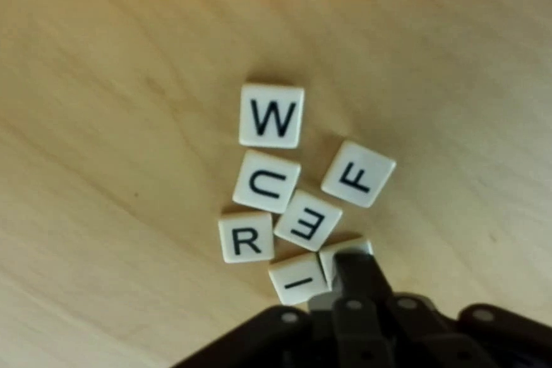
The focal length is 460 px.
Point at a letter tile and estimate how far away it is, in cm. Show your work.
Position in the image: (266, 180)
Edges: (239, 175), (293, 190)
Span in the image = sqrt((293 - 239)**2 + (190 - 175)**2) = 56 px
Real span ~ 1.9 cm
Distance from the camera = focal length * real span / span in the image = 460 * 1.9 / 56 = 15.6 cm
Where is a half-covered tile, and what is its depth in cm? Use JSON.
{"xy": [336, 250], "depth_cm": 16.9}
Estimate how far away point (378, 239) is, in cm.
17.0
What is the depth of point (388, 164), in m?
0.150
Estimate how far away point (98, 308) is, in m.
0.181
